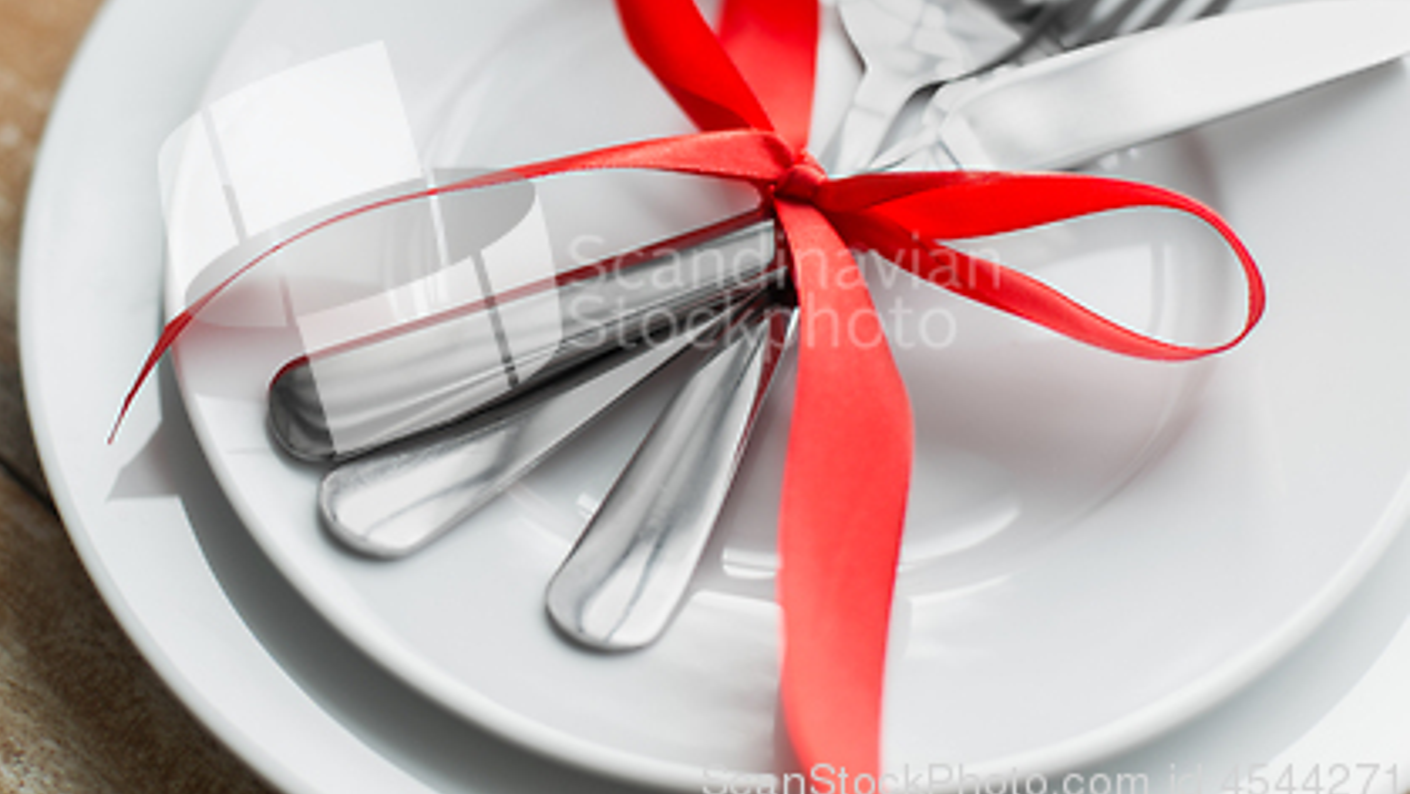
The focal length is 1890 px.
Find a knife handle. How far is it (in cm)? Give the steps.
Location: (506, 361)
Opposite edges: (270, 428), (775, 247)
Apparent size = sqrt((775 - 270)^2 + (428 - 247)^2) = 536 px
Real size ≈ 9.7 cm
Distance from the camera = focal length * real size / apparent size = 1890 * 9.7 / 536 = 34.2 cm
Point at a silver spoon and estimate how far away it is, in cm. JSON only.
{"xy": [930, 28], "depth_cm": 39.3}
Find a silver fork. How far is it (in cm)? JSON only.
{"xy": [570, 402], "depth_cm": 34.1}
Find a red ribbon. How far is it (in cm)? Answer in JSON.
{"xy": [819, 247], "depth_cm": 34.7}
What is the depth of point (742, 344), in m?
0.350
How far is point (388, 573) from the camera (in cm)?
32.3
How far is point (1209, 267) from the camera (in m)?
0.360
